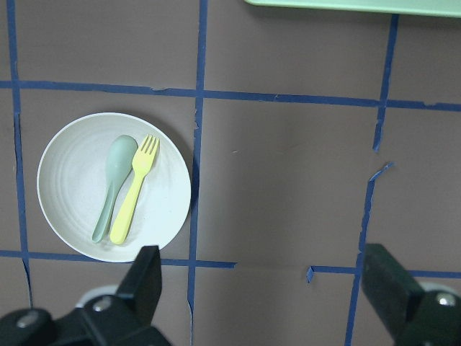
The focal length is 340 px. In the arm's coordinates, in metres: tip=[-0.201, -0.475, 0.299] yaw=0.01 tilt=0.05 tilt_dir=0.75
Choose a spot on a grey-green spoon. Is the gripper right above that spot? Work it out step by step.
Grey-green spoon: pixel (122, 151)
Where the gripper would land: (240, 163)
Offset right in the picture ≈ -0.154 m
Offset up in the picture ≈ 0.021 m
Picture right, in the arm's axes = (cos(yaw), sin(yaw)) = (cos(0.01), sin(0.01)) = (1.000, 0.010)
Picture up, in the arm's axes = (-sin(yaw), cos(yaw)) = (-0.010, 1.000)
Move = offset right * picture right + offset up * picture up = -0.154 * (1.000, 0.010) + 0.021 * (-0.010, 1.000) = (-0.154, 0.019) m
New position = tip + move = (-0.201, -0.475) + (-0.154, 0.019) = (-0.355, -0.456) m
Distance to move = sqrt((-0.154)^2 + 0.019^2) = 0.155 m
Lined up (within 0.02 m)? 0.155 >= 0.02, so no
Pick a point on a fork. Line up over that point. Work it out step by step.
Fork: pixel (142, 158)
Where the gripper would land: (240, 163)
Offset right in the picture ≈ -0.128 m
Offset up in the picture ≈ 0.010 m
Picture right, in the arm's axes = (cos(yaw), sin(yaw)) = (cos(0.01), sin(0.01)) = (1.000, 0.010)
Picture up, in the arm's axes = (-sin(yaw), cos(yaw)) = (-0.010, 1.000)
Move = offset right * picture right + offset up * picture up = -0.128 * (1.000, 0.010) + 0.010 * (-0.010, 1.000) = (-0.128, 0.009) m
New position = tip + move = (-0.201, -0.475) + (-0.128, 0.009) = (-0.329, -0.466) m
Distance to move = sqrt((-0.128)^2 + 0.009^2) = 0.128 m
Lined up already (within 0.02 m)? 0.128 >= 0.02, so no
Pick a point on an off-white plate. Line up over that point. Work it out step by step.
Off-white plate: pixel (70, 176)
Where the gripper would land: (240, 163)
Offset right in the picture ≈ -0.230 m
Offset up in the picture ≈ -0.014 m
Picture right, in the arm's axes = (cos(yaw), sin(yaw)) = (cos(0.01), sin(0.01)) = (1.000, 0.010)
Picture up, in the arm's axes = (-sin(yaw), cos(yaw)) = (-0.010, 1.000)
Move = offset right * picture right + offset up * picture up = -0.230 * (1.000, 0.010) + (-0.014) * (-0.010, 1.000) = (-0.230, -0.016) m
New position = tip + move = (-0.201, -0.475) + (-0.230, -0.016) = (-0.431, -0.491) m
Distance to move = sqrt((-0.230)^2 + (-0.016)^2) = 0.231 m
Lined up already (within 0.02 m)? 0.231 >= 0.02, so no
